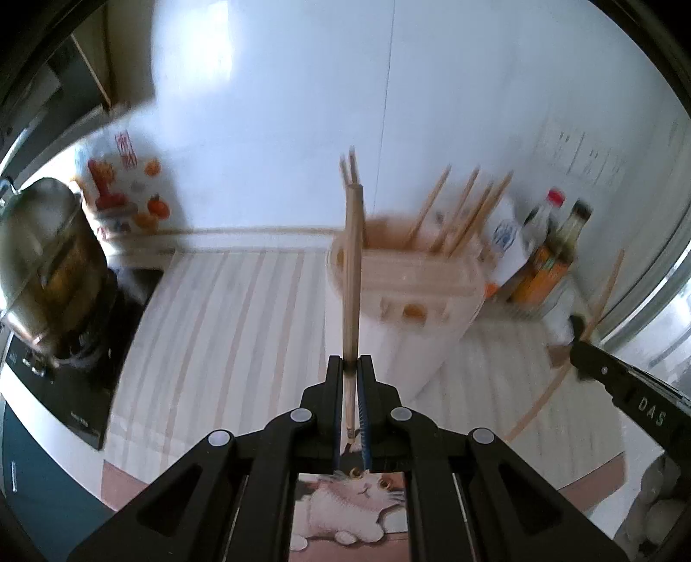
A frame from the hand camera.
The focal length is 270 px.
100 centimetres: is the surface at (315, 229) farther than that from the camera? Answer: No
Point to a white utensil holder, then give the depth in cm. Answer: (406, 302), 20.6 centimetres
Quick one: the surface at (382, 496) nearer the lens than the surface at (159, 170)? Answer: Yes
